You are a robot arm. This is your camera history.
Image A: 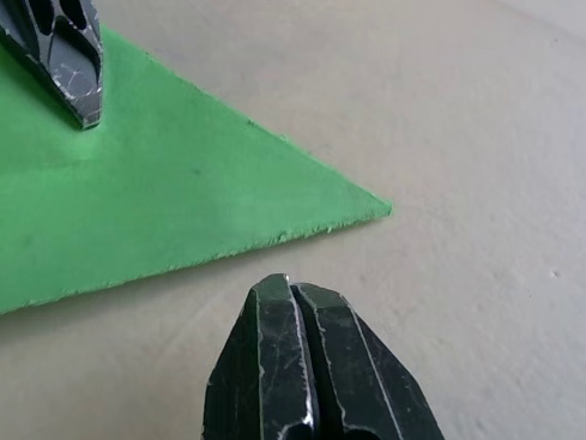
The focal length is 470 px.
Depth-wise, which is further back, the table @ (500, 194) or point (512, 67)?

point (512, 67)

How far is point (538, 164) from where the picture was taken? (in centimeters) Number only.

15.5

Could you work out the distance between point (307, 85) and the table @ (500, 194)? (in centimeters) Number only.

7.5

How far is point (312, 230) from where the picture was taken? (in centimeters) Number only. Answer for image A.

12.9

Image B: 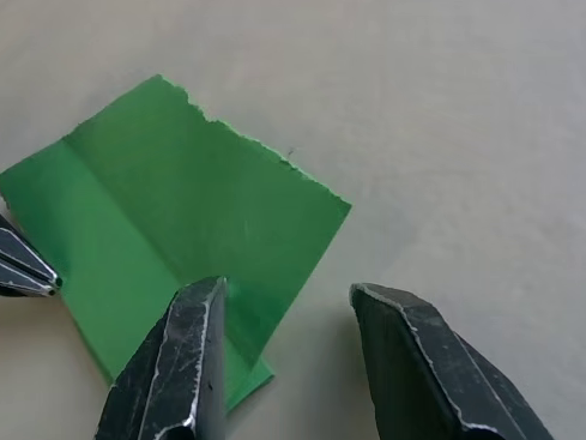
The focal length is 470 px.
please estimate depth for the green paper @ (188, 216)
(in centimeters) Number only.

12.9

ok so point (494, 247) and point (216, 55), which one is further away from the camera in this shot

point (216, 55)

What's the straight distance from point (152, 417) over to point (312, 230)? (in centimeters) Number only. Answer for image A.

6.2

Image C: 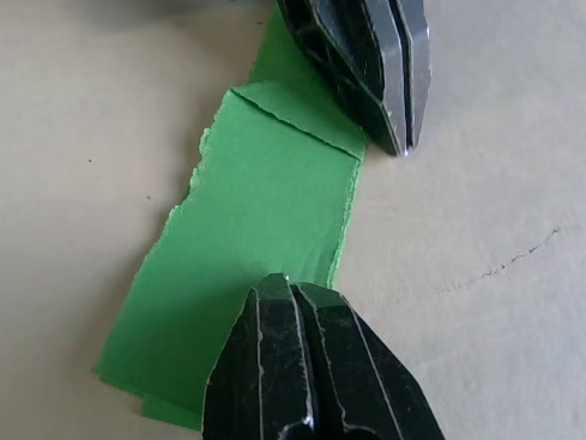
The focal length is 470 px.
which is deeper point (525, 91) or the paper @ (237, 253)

point (525, 91)

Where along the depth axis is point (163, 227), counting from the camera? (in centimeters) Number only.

10.9

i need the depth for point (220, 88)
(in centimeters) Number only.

12.7

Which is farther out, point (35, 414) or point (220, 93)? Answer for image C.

point (220, 93)

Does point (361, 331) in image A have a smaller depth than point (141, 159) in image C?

yep

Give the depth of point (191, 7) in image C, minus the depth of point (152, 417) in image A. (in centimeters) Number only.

3.1

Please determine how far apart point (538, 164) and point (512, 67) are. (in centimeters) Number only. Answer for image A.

4.9

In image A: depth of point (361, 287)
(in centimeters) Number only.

12.5

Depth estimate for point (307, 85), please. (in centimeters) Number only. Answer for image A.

17.2

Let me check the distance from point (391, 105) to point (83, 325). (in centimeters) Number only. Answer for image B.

10.9

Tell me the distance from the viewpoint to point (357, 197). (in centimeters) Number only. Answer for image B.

11.9

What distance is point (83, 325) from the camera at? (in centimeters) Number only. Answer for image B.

13.6

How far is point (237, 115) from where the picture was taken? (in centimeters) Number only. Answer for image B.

14.9

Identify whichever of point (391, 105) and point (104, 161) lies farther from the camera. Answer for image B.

point (104, 161)

